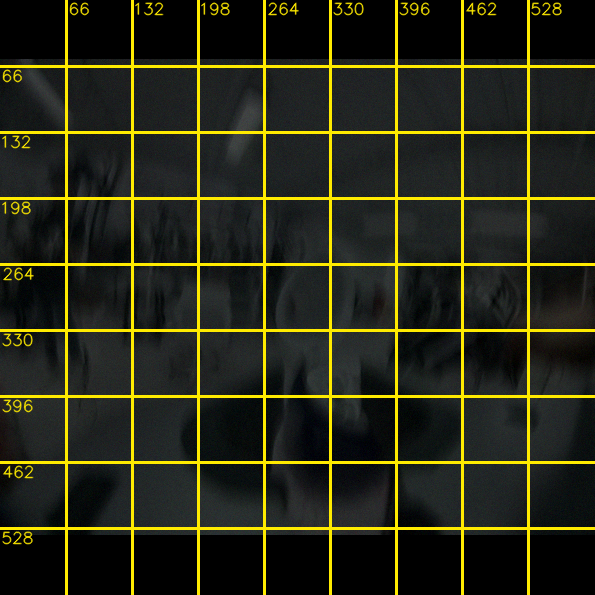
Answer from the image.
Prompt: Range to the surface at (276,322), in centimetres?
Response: Somewhere near 33cm.

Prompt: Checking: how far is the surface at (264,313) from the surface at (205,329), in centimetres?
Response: It comes to 229cm.

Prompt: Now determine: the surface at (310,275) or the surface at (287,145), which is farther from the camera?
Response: The farther one is the surface at (287,145).

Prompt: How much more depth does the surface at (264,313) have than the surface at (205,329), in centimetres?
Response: 229cm behind.

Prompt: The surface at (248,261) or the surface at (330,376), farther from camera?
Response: The surface at (248,261) lies farther out.

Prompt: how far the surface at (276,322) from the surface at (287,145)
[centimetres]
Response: Around 273cm.

